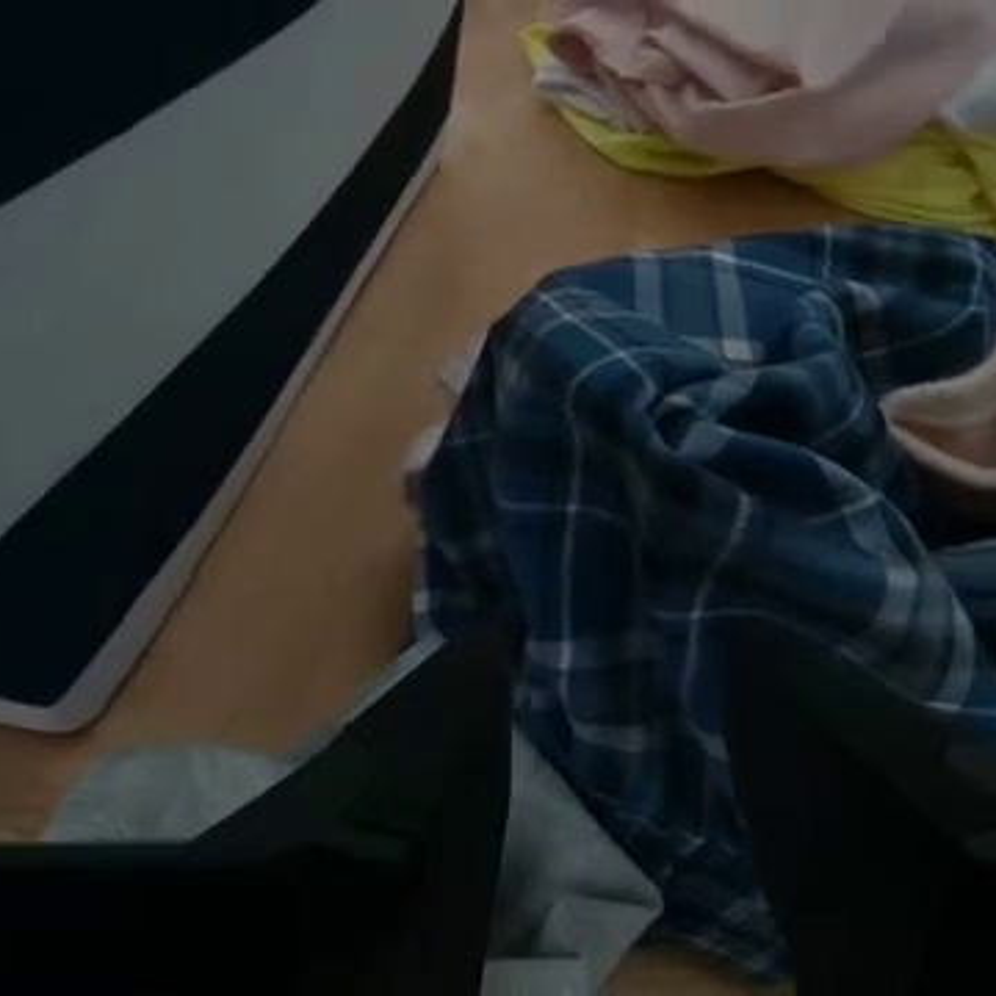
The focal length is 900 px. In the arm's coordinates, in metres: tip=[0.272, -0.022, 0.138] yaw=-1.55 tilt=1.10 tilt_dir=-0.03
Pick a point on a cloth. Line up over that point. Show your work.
Cloth: pixel (670, 496)
Spot straight below the gripper: (533, 952)
Offset right in the image: about 0.012 m
Offset up in the image: about 0.036 m
Image right, in the arm's axes = (cos(yaw), sin(yaw)) = (cos(-1.55), sin(-1.55)) = (0.021, -1.000)
Image up, in the arm's axes = (-sin(yaw), cos(yaw)) = (1.000, 0.021)
Move = offset right * image right + offset up * image up = 0.012 * (0.021, -1.000) + 0.036 * (1.000, 0.021) = (0.036, -0.011) m
New position = tip + move = (0.272, -0.022) + (0.036, -0.011) = (0.308, -0.033) m
Distance to move = sqrt(0.036^2 + (-0.011)^2) = 0.038 m
Lined up before moving (within 0.02 m)? 0.038 >= 0.02, so no
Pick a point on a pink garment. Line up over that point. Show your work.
Pink garment: pixel (792, 84)
Spot straight below the gripper: (533, 952)
Offset right in the image: about 0.107 m
Offset up in the image: about 0.337 m
Image right, in the arm's axes = (cos(yaw), sin(yaw)) = (cos(-1.55), sin(-1.55)) = (0.021, -1.000)
Image up, in the arm's axes = (-sin(yaw), cos(yaw)) = (1.000, 0.021)
Move = offset right * image right + offset up * image up = 0.107 * (0.021, -1.000) + 0.337 * (1.000, 0.021) = (0.339, -0.100) m
New position = tip + move = (0.272, -0.022) + (0.339, -0.100) = (0.611, -0.122) m
Distance to move = sqrt(0.339^2 + (-0.100)^2) = 0.353 m
Lined up before moving (within 0.02 m)? 0.353 >= 0.02, so no
